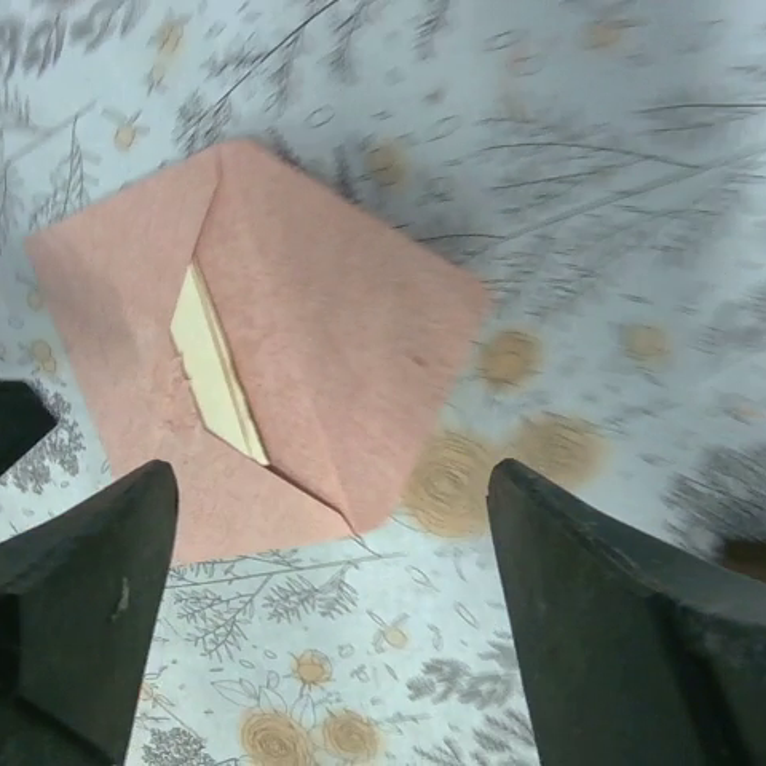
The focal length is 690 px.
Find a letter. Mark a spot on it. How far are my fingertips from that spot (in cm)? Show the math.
Where the fingertips would meet: pixel (331, 476), depth ≈ 14.9 cm
Letter: pixel (219, 367), depth ≈ 28.6 cm
Forward = object depth - fingertip depth = 28.6 - 14.9 = 13.7 cm
Right of the fingertips ≈ -4.7 cm
Down from the fingertips ≈ -2.8 cm
Straight-line distance = √(forward² + right² + down²) = √(13.7² + (-4.7)² + (-2.8)²) = 14.8 cm
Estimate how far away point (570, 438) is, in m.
0.248
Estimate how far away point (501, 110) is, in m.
0.226
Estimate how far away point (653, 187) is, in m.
0.217
